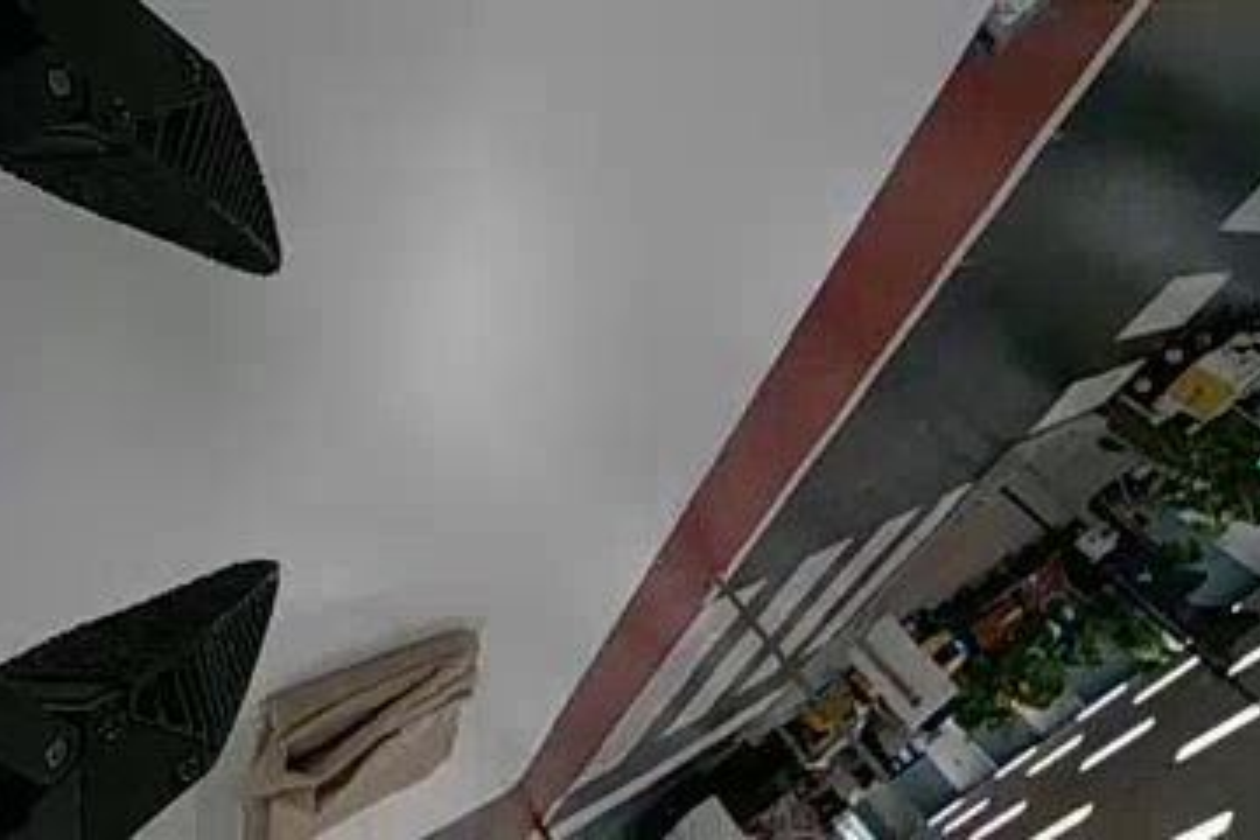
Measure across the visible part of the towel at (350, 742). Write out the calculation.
Actual size ≈ 17.4 cm
Opposite edges: (251, 782), (466, 697)
Size in pixels = √((466 - 251)² + (782 - 697)²) = 231 px
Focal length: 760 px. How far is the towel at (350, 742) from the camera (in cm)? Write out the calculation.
Depth = focal length × actual size / size in pixels = 760 × 17.4 / 231 = 57.2 cm
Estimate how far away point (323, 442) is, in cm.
38.7
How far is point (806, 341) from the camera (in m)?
2.586
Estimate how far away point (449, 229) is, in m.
0.340
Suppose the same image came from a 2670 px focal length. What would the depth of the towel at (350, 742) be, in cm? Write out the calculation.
Depth = focal length × actual size / size in pixels = 2670 × 17.4 / 231 = 201.1 cm
